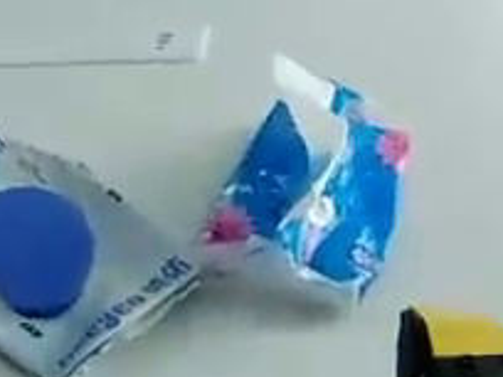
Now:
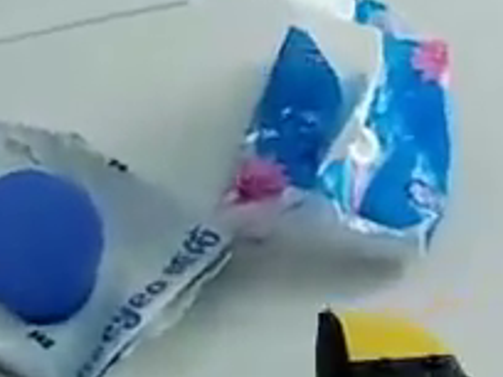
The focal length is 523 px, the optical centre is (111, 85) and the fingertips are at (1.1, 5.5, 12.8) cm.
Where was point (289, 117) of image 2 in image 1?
[264, 177]
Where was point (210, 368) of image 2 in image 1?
[172, 370]
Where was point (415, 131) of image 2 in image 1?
[367, 205]
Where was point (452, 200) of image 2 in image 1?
[387, 265]
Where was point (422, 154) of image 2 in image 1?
[369, 225]
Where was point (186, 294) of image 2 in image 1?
[158, 309]
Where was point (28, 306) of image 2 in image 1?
[23, 302]
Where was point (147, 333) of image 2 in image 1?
[123, 335]
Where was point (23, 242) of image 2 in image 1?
[23, 248]
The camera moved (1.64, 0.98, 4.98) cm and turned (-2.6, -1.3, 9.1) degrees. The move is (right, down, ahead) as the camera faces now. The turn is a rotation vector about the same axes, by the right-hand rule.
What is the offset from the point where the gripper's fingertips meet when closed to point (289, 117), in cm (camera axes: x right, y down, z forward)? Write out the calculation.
Match in image 1: (264, 177)
Lens distortion: too large to triangulate
Depth by eye ≈ 24.5 cm
Right of the camera ≈ 8.7 cm
Down from the camera ≈ 1.6 cm
Offset = (right, down, depth) − fingertips = (8.7, 1.6, 24.5) − (1.1, 5.5, 12.8) = (7.6, -3.9, 11.7) cm
Would the fingertips close on that exact spot? no
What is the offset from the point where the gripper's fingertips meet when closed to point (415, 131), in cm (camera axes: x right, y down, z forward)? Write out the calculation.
Match in image 1: (367, 205)
Lens distortion: too large to triangulate
Depth by eye ≈ 21.1 cm
Right of the camera ≈ 14.0 cm
Down from the camera ≈ 2.1 cm
Offset = (right, down, depth) − fingertips = (14.0, 2.1, 21.1) − (1.1, 5.5, 12.8) = (12.9, -3.4, 8.3) cm
Would the fingertips close on that exact spot? no
